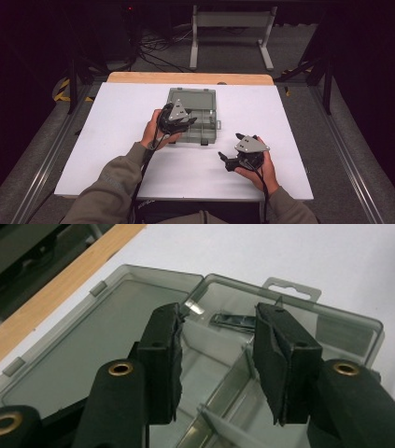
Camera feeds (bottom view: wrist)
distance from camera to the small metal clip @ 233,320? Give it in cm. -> 23.5 cm.
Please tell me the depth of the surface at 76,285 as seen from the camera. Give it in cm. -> 38.3 cm.
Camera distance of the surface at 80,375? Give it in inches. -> 9.8 in.
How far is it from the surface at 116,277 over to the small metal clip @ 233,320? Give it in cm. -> 16.1 cm.
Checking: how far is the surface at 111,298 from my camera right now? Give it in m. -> 0.304 m.
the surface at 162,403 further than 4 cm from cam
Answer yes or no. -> Yes.
